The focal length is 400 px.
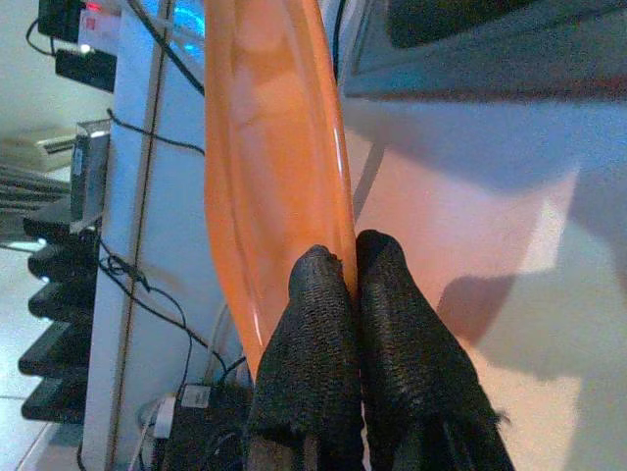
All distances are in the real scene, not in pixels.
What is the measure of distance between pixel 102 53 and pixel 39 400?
52.9 centimetres

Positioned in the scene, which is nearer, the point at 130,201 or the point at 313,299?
the point at 313,299

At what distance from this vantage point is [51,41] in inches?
18.33

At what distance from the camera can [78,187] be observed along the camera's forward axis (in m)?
0.42

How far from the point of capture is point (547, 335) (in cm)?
10.8

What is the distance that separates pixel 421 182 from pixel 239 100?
103 mm

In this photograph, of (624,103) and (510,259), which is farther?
(510,259)

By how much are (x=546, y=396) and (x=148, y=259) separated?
1.632 ft

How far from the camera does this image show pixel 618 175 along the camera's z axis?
96mm

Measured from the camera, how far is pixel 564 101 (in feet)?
0.37

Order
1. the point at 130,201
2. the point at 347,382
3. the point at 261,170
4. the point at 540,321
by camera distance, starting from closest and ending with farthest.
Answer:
the point at 347,382, the point at 540,321, the point at 261,170, the point at 130,201

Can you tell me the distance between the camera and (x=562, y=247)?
0.357 feet

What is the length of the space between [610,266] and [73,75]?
0.57m

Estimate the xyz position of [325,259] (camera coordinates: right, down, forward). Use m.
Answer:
(0.002, 0.005, 0.083)

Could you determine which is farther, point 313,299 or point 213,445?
point 213,445

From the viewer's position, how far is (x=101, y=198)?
17.88 inches

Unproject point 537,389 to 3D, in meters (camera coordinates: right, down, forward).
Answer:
(0.061, 0.042, 0.108)

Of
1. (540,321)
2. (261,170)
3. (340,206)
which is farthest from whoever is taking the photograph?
(261,170)

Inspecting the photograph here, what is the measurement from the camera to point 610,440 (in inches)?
3.43

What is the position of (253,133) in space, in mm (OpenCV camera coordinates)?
(-32, -51, 195)

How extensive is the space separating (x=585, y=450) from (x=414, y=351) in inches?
2.54

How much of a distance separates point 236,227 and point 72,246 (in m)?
0.40

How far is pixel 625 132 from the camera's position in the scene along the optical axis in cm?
9.6
